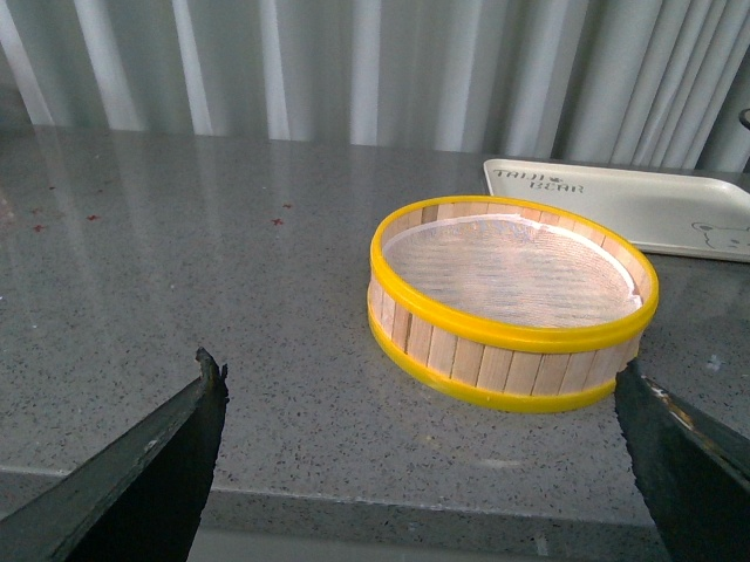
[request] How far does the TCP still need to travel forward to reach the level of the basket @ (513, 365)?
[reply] about 5.9 inches
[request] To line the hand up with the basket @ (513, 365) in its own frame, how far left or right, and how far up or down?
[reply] 3.1 inches to the right, then 4.6 inches down
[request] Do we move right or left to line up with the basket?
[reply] right
